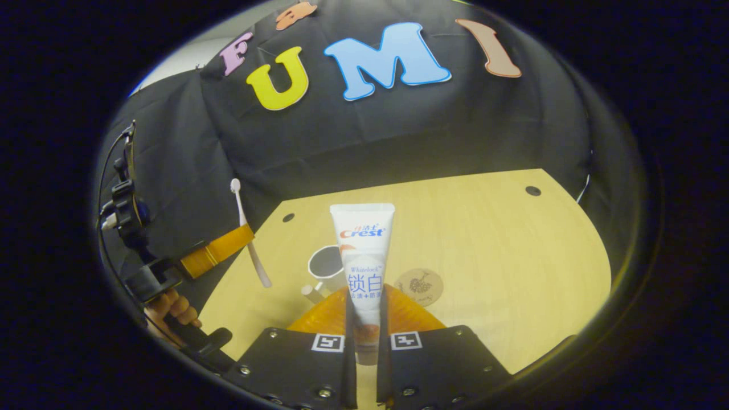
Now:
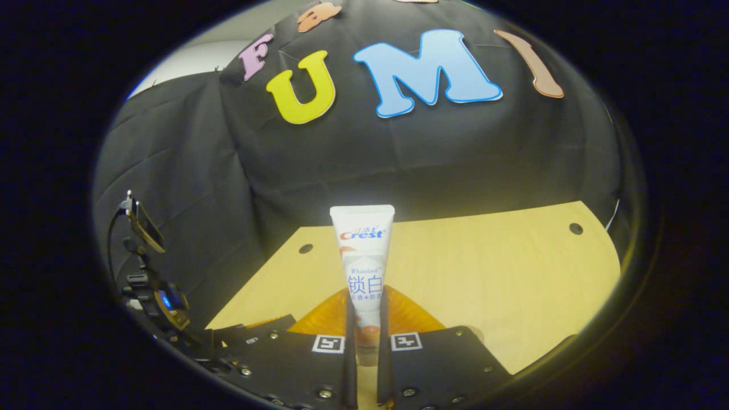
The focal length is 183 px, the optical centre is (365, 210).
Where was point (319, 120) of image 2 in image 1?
[294, 106]
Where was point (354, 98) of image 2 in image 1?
[324, 86]
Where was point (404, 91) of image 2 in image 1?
[366, 78]
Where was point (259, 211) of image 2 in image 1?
[244, 192]
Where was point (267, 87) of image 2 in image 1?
[247, 80]
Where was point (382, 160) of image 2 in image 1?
[349, 136]
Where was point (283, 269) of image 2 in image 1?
[270, 235]
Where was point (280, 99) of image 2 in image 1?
[259, 90]
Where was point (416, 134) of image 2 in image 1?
[377, 113]
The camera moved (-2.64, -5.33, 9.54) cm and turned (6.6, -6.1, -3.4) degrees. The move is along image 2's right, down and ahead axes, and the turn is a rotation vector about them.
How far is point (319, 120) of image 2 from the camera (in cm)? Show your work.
Same point in image 1: (294, 106)
Lens distortion: too large to triangulate
Depth by eye ≈ 54.4 cm
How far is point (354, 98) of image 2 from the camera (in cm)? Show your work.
Same point in image 1: (324, 86)
Lens distortion: too large to triangulate
Depth by eye ≈ 46.9 cm
